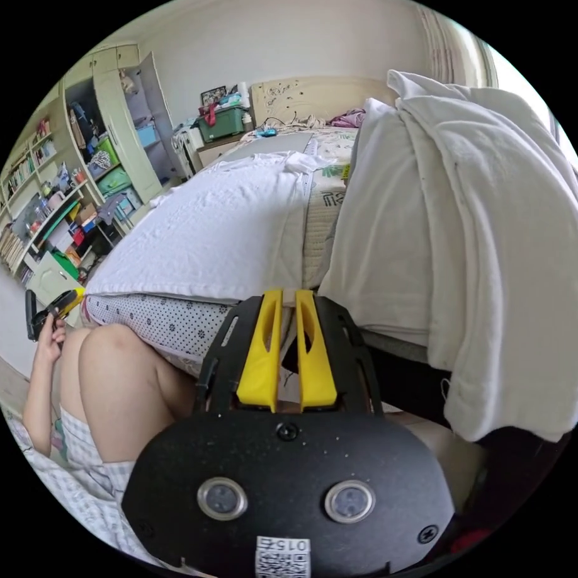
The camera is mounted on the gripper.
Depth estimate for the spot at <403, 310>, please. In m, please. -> About 0.114 meters
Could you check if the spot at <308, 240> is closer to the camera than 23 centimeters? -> No
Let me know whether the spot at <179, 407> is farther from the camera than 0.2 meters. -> Yes
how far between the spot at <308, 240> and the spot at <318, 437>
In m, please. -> About 0.336 meters
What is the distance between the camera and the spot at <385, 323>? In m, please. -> About 0.124 meters
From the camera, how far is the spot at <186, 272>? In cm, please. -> About 31.6 centimeters
